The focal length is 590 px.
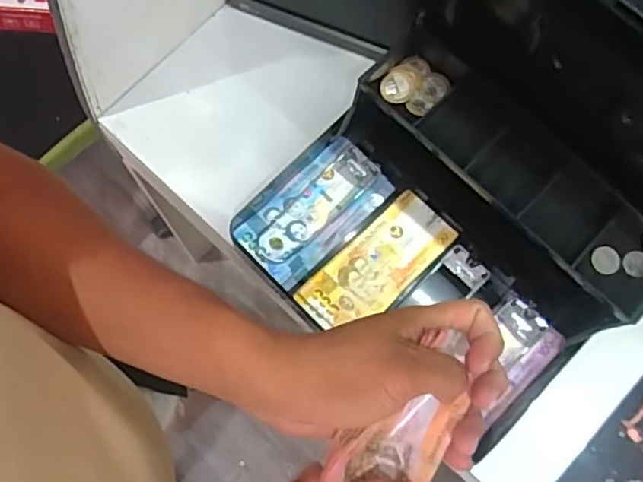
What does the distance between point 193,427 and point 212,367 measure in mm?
1063

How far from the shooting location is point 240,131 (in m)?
0.634

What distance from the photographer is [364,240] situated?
0.583 m

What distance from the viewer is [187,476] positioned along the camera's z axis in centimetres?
126.3

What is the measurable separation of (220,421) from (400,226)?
878mm

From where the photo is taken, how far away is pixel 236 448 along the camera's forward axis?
1.272m

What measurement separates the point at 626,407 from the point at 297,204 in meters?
0.363

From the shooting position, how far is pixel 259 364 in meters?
0.320

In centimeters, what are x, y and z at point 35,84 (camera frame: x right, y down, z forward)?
(-57.6, -31.5, 116.3)

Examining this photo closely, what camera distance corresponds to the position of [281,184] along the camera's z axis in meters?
0.602

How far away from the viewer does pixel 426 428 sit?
0.366m

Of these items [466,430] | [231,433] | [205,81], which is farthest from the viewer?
[231,433]

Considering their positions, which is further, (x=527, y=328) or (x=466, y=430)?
(x=527, y=328)

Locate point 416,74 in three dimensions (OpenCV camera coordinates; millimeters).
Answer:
(85, -150, 540)

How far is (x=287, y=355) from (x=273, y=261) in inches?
10.18

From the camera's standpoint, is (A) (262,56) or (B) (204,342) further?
(A) (262,56)

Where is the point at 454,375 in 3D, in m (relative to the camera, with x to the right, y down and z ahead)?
(0.072, 0.073, 0.327)

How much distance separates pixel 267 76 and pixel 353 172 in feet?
0.488

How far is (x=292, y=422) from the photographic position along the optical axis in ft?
1.091

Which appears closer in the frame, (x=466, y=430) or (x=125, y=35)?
(x=466, y=430)

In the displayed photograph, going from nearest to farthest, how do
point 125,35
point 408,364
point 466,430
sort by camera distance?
point 408,364 → point 466,430 → point 125,35

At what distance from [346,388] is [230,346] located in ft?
0.217

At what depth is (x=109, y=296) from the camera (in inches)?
12.89
